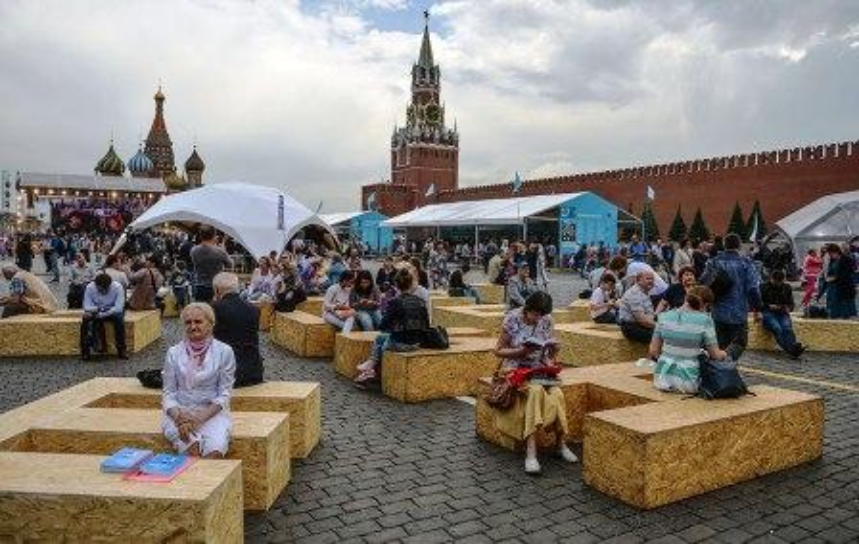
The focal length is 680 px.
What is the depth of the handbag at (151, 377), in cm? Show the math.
Edge pixels: (136, 376), (162, 376)
Actual size: about 21.8 cm
Size in pixels = 162 - 136 = 26 px
Depth = focal length * actual size / size in pixels = 680 * 21.8 / 26 = 570.2 cm
